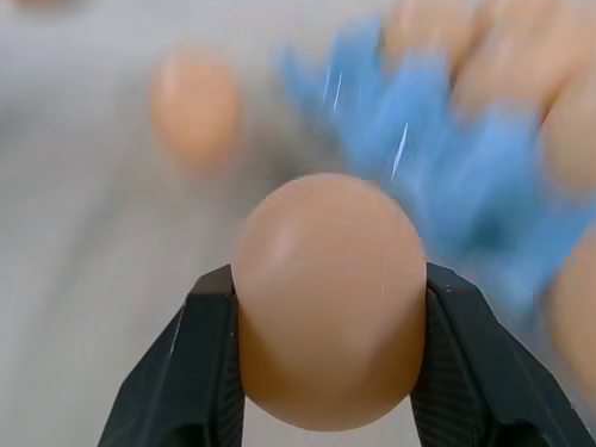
1. Tell me how far into the scene the spot at (x=522, y=175) sits, measured from the camera.
158 millimetres
2. Tell me how far into the scene the spot at (x=330, y=60) sits, measured from the camera.
217 millimetres
3. Tell me how far into the scene the spot at (x=390, y=322) sits, measured from the camera.
73 millimetres
4. Tell me how far into the scene the spot at (x=476, y=136) sits, measured from the camera.
170 millimetres
5. Tell me how far into the scene the spot at (x=397, y=81) sits, measured from the camera.
204 millimetres
6. Tell me how far into the scene the spot at (x=265, y=304) sits, measured from the camera.
74 millimetres
